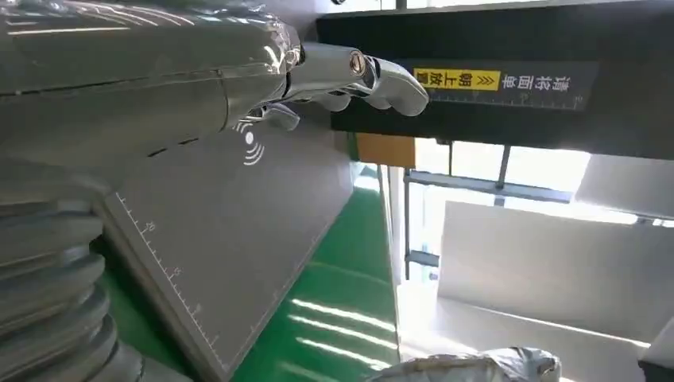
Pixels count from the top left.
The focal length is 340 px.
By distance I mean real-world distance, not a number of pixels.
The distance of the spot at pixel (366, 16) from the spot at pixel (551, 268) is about 366.9cm.
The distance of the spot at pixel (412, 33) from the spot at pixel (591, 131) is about 20.0cm.
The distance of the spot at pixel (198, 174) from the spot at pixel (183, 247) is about 5.5cm.
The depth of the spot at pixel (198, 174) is 25.5cm.
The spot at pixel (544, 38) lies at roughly 29.9cm from the camera.
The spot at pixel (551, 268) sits 328.9cm from the camera.
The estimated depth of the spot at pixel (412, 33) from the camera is 34.3cm.
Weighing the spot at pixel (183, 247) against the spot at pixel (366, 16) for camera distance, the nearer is the spot at pixel (183, 247).
